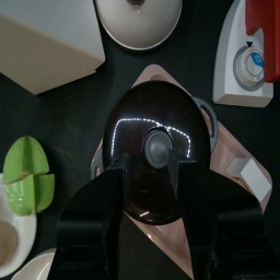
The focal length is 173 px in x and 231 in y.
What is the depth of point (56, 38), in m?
0.164
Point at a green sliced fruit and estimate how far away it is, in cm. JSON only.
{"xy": [28, 181], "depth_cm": 19.2}
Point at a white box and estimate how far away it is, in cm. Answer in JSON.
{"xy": [45, 49], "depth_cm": 17.0}
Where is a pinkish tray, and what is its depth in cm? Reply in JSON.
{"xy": [223, 152], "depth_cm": 24.6}
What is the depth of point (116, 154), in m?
0.172
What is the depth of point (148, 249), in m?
0.237
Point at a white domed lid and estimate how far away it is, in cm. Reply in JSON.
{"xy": [140, 19], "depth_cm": 21.3}
